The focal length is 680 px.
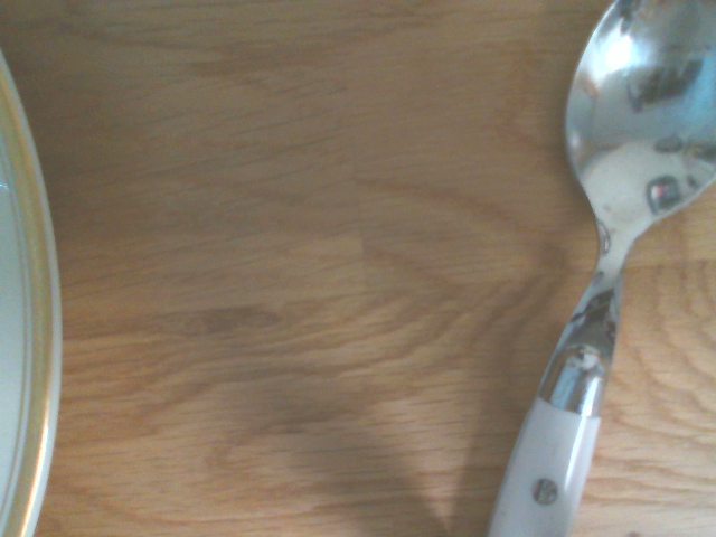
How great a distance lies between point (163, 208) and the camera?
149 mm

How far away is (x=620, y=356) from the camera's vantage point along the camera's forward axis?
146 millimetres

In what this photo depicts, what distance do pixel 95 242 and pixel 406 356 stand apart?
0.238 feet

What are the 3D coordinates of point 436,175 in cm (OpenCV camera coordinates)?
(1.7, -1.9, 14.6)

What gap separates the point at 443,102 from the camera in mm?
145

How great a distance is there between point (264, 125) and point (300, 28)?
2.2 cm

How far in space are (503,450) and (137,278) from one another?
8.8cm

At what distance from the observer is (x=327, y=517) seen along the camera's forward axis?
15.0 centimetres

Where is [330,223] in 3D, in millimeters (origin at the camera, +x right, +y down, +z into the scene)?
(-6, -8, 147)

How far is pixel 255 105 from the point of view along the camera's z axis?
147 millimetres

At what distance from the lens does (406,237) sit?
147 mm

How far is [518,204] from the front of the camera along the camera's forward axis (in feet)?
0.476

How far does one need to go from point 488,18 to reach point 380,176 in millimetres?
40

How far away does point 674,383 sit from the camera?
5.73 inches

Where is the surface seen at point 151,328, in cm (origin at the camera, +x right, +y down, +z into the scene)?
(-4.6, 1.5, 15.0)

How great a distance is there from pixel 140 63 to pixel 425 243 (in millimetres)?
73

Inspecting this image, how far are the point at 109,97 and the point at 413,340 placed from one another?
0.084 m

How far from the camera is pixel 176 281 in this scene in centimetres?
14.9
